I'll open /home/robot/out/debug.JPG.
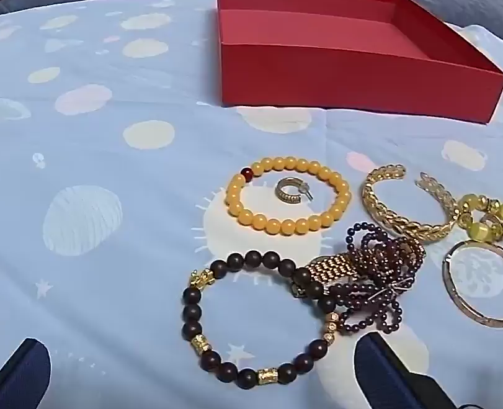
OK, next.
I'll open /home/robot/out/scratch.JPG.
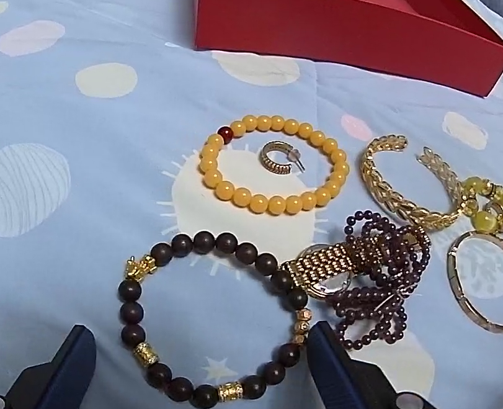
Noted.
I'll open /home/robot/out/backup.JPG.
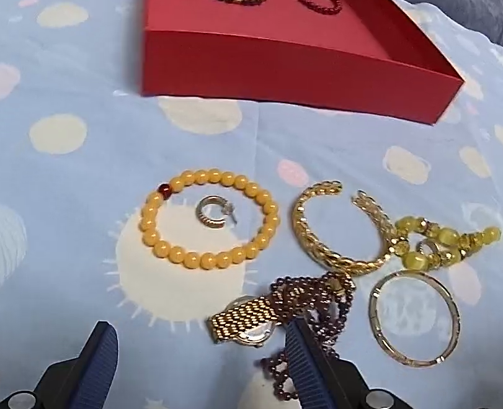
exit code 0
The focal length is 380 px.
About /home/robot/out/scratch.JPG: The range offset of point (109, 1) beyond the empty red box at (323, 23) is 3.5 cm.
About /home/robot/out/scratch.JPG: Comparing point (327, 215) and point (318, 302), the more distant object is point (327, 215).
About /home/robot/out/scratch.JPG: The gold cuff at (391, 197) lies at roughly 16.5 cm from the camera.
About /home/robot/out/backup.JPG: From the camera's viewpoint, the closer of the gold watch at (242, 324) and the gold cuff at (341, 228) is the gold watch.
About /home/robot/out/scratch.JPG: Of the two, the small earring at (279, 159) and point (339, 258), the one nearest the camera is point (339, 258).
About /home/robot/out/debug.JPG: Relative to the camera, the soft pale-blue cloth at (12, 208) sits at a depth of 19.0 cm.
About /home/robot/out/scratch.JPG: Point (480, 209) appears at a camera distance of 18.5 cm.
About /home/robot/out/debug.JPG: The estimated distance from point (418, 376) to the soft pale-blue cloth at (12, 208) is 21.4 cm.
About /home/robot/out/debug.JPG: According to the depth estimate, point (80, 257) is 17.2 cm from the camera.
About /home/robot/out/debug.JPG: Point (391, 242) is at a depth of 17.9 cm.
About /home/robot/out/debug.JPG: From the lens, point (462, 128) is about 27.8 cm away.
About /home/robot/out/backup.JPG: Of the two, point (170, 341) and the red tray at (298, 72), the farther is the red tray at (298, 72).
